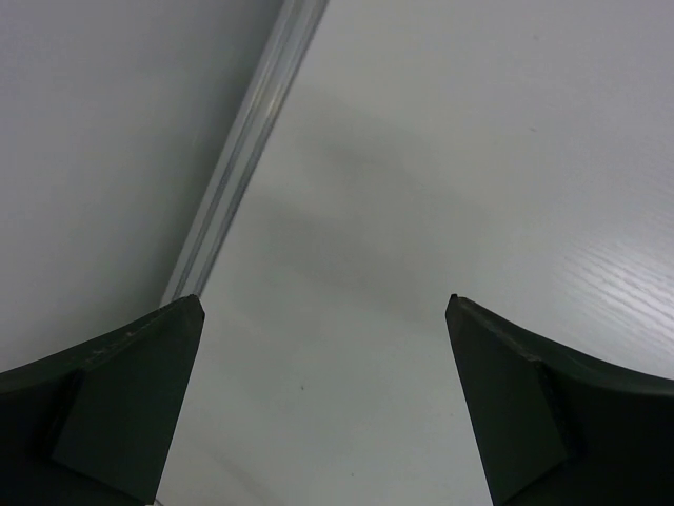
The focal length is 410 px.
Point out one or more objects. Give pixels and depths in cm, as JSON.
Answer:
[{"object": "metal rail", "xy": [248, 158], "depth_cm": 32.8}]

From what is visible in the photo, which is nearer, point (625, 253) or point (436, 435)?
point (625, 253)

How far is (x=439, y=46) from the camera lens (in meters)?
0.255

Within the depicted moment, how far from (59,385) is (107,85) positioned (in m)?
0.298

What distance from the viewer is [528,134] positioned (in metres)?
0.239

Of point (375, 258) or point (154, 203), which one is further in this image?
point (154, 203)

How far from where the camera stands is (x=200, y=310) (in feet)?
0.489

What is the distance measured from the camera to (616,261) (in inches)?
8.86

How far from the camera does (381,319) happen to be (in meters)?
0.277

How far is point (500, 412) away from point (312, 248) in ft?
0.682

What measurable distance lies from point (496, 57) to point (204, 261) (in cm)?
26.4

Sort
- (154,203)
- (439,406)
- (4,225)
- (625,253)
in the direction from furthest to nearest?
(154,203) > (4,225) > (439,406) > (625,253)

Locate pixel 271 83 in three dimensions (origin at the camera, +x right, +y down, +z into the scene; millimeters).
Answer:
(-55, -134, 324)

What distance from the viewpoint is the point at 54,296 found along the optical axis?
14.29 inches

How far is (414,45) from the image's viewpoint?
26.1 centimetres

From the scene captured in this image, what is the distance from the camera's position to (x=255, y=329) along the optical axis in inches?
12.43

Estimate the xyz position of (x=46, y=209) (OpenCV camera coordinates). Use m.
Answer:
(-0.227, -0.034, 0.315)

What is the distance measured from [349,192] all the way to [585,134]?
14.3 cm
